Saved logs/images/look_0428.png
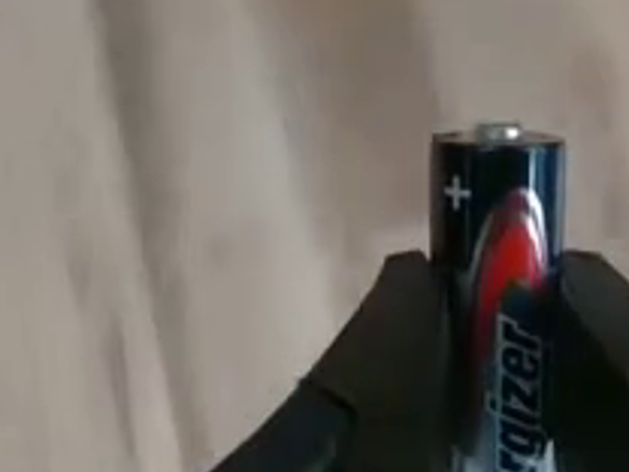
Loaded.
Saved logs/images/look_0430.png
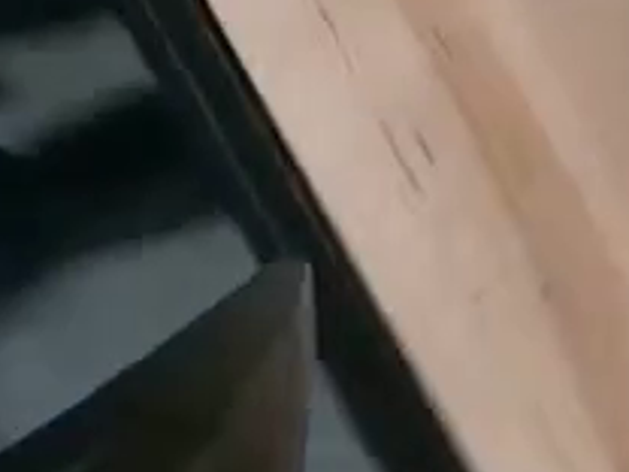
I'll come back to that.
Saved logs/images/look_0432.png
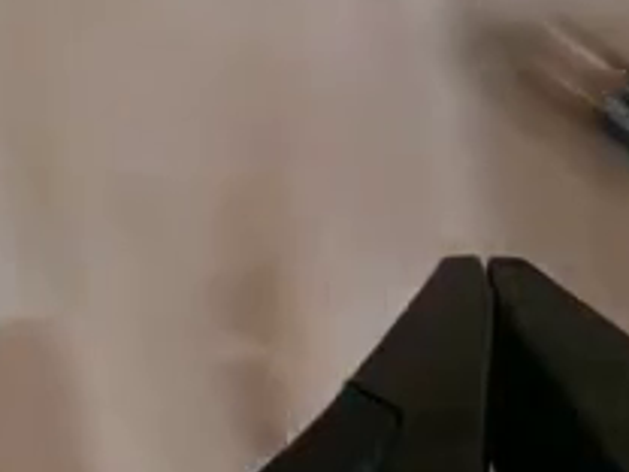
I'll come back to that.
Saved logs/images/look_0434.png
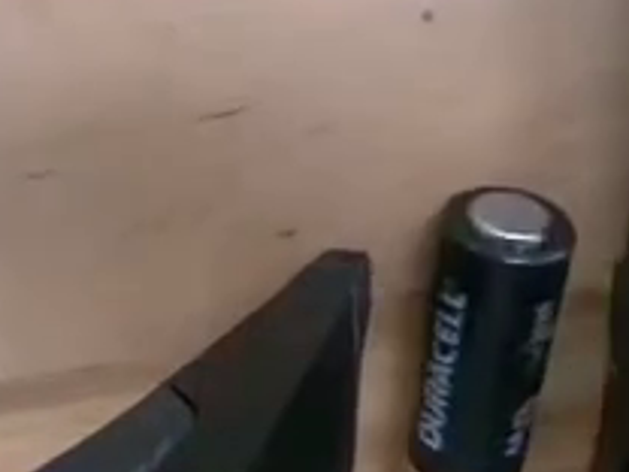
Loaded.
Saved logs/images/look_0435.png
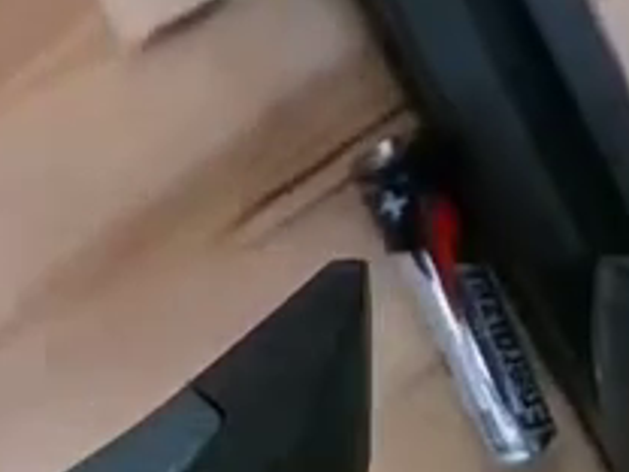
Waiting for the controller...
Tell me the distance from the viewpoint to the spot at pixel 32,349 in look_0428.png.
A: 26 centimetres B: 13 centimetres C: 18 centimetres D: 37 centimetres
A
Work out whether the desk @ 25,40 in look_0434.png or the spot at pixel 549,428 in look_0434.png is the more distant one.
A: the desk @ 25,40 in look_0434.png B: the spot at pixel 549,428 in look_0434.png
B
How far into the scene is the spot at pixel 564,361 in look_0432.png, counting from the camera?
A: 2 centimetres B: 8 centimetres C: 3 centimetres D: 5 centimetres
B
